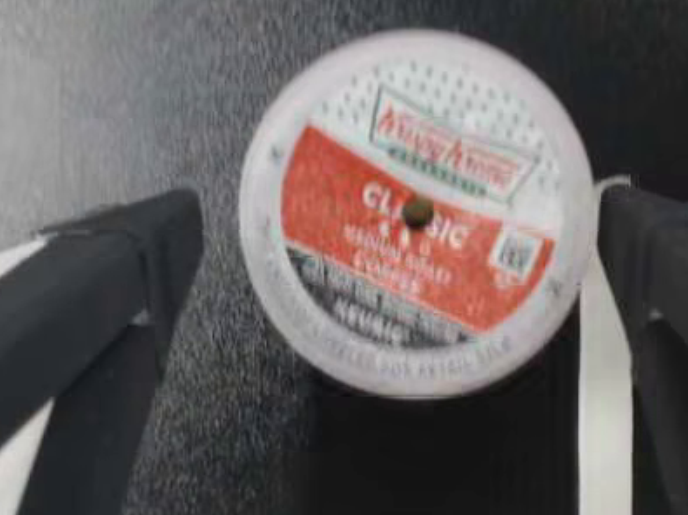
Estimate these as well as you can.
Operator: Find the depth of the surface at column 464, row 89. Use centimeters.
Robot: about 15.5cm
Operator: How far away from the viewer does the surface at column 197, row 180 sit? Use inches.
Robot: about 7.7in
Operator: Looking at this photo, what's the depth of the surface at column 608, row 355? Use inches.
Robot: about 7.4in
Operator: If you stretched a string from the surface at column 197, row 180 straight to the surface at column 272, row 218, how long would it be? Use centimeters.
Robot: about 4.2cm
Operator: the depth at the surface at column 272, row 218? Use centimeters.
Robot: about 15.7cm
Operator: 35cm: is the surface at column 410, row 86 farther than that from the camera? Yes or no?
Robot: no
